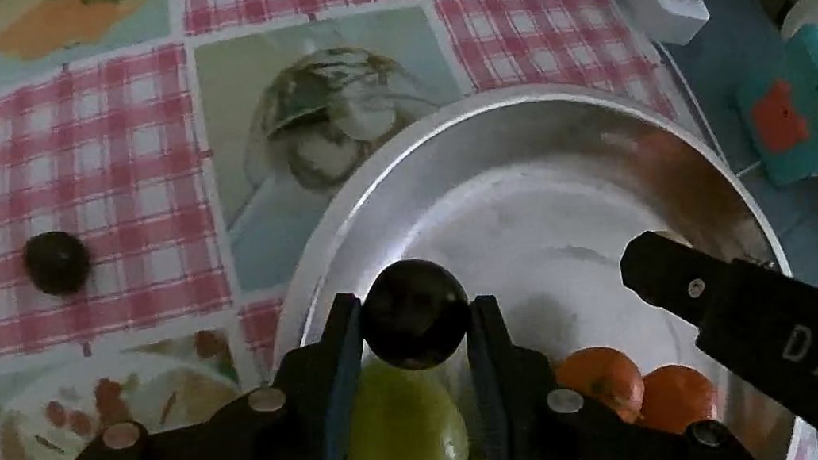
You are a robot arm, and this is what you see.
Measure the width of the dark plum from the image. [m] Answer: ~0.026 meters
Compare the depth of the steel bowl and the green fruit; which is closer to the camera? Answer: the green fruit
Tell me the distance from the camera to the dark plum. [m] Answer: ~0.114 meters
